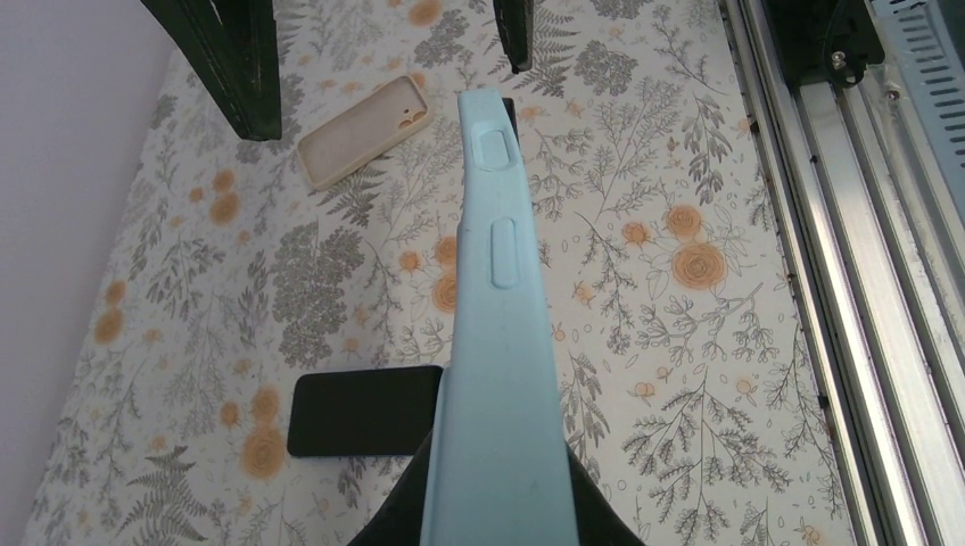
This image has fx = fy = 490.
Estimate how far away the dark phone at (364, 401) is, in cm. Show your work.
Real span ≈ 6.9 cm
Edges: (364, 371), (366, 455)
Span in the image = √((366 − 364)² + (455 − 371)²) = 84 px
Distance = focal length × real span / span in the image = 490 × 6.9 / 84 = 40.2 cm
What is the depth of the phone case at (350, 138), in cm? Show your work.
Real span ≈ 15.5 cm
Edges: (303, 169), (422, 94)
Span in the image = √((422 − 303)² + (169 − 94)²) = 141 px
Distance = focal length × real span / span in the image = 490 × 15.5 / 141 = 53.9 cm
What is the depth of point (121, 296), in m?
0.55
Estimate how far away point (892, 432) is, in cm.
31.4
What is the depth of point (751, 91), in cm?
42.8
